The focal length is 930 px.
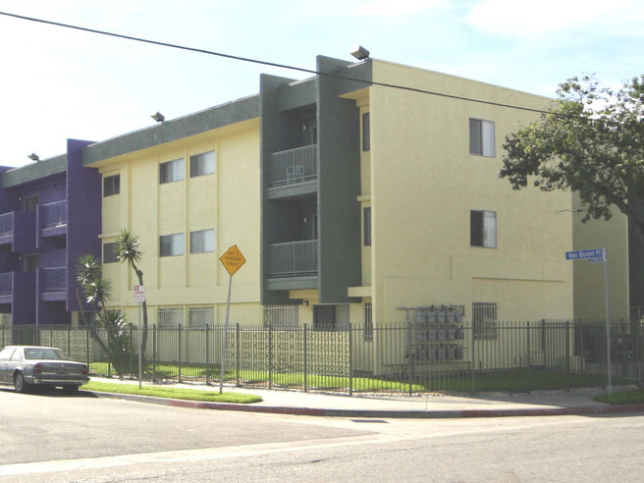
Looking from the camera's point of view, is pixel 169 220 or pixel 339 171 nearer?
pixel 339 171

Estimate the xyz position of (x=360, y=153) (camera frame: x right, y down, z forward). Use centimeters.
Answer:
(119, -271, 2855)

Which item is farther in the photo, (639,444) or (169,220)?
(169,220)

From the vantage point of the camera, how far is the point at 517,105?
30936 mm

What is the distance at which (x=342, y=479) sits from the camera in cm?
1040

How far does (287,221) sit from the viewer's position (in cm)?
3058

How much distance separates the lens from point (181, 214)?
35172mm

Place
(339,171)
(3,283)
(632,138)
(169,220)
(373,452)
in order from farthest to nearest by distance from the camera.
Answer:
(3,283)
(169,220)
(339,171)
(632,138)
(373,452)

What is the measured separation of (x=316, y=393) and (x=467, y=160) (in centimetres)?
996

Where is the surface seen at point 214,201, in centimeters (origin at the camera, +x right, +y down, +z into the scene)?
(-390, -144, 3344)

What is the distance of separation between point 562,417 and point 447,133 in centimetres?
1194

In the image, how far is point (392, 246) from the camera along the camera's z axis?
27252 millimetres

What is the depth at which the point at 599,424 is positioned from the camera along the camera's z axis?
16925mm

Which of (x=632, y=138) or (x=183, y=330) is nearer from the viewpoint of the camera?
(x=632, y=138)

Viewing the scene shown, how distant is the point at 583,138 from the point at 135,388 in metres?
13.6

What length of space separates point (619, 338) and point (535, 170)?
19.7 ft

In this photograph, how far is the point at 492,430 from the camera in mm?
16256

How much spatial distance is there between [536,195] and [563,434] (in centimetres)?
1794

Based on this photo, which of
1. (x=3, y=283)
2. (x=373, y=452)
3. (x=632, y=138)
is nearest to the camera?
(x=373, y=452)

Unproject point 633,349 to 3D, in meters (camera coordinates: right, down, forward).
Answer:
(9.41, 3.27, 28.11)

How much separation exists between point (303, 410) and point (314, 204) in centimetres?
1139

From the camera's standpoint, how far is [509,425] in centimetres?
1742

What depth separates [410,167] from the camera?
27.9 meters
